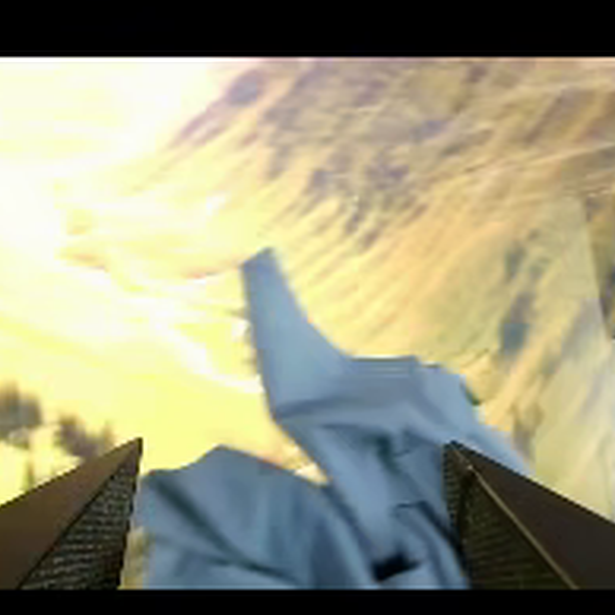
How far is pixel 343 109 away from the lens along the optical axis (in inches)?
19.88

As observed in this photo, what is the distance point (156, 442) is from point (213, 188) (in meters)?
0.144

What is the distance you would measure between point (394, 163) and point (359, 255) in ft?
0.247

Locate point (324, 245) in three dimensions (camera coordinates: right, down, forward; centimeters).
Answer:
(1.1, -3.8, 47.4)

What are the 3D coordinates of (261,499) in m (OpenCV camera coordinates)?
(-0.024, 0.101, 0.396)

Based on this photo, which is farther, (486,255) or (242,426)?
(486,255)

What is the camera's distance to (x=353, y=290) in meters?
0.488

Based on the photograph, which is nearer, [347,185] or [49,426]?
[49,426]

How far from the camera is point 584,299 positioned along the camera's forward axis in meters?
0.680

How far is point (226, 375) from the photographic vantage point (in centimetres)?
41.5

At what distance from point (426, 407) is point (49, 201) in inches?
9.37

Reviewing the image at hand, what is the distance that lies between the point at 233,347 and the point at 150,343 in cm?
5.1

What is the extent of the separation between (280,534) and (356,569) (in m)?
0.043

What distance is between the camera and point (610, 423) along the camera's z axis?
2.173 feet

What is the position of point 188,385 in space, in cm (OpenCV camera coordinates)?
(-6.3, 4.1, 39.8)

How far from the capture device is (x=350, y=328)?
1.585 ft

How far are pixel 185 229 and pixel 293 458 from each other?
0.463ft

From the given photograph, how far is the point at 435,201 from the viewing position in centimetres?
55.0

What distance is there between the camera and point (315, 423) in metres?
0.427

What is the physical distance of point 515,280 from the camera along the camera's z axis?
619 mm

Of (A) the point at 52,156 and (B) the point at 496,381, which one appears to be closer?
(A) the point at 52,156
